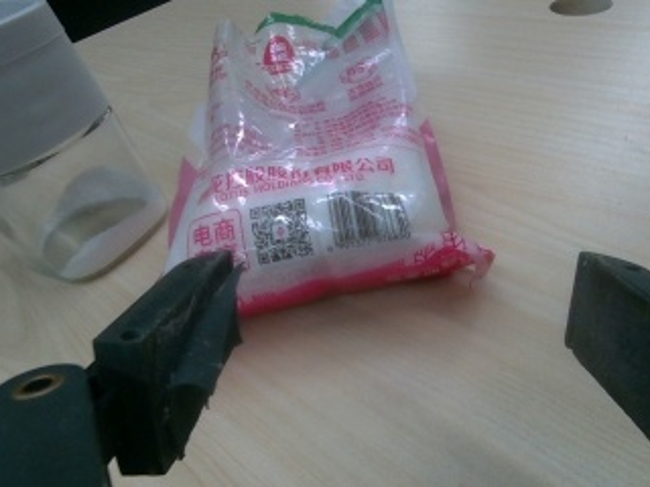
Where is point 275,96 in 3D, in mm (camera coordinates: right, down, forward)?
(-25, -76, 230)

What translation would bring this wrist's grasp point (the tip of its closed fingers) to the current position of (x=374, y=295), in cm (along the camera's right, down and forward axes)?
(0.4, 1.6, 8.0)

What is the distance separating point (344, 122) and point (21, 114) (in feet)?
0.444

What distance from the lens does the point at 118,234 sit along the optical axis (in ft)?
0.789

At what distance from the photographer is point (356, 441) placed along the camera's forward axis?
0.487 feet

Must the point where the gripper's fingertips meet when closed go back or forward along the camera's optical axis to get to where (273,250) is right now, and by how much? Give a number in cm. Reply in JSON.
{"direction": "forward", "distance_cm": 5.5}

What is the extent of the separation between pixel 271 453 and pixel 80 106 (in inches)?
6.84

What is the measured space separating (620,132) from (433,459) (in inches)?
8.25

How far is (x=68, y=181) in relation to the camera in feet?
0.707

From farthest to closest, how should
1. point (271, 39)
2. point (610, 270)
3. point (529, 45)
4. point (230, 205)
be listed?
point (529, 45), point (271, 39), point (230, 205), point (610, 270)

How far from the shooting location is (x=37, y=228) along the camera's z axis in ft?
0.722

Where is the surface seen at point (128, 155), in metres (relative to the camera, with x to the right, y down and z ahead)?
(-0.101, -0.046, 0.238)

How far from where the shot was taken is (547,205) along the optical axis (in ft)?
0.679

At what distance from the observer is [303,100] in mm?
232

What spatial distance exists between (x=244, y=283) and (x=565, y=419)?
0.396 ft

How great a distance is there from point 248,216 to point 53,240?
0.386ft

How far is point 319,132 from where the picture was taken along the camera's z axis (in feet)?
0.683

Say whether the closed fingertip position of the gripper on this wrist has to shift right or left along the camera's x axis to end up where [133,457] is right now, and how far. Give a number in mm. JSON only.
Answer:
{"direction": "left", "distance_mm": 47}

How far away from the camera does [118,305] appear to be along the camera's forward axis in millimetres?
222

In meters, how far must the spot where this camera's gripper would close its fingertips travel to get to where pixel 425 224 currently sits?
0.059

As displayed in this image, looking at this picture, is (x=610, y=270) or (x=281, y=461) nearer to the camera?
(x=610, y=270)

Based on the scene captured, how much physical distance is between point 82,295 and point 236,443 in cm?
12.6

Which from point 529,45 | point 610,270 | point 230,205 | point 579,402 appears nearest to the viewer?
point 610,270

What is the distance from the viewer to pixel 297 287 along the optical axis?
0.173m

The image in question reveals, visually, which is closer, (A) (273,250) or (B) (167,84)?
(A) (273,250)

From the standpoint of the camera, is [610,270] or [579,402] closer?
[610,270]

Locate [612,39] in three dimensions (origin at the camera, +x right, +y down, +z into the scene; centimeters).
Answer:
(21.6, -15.4, 31.4)
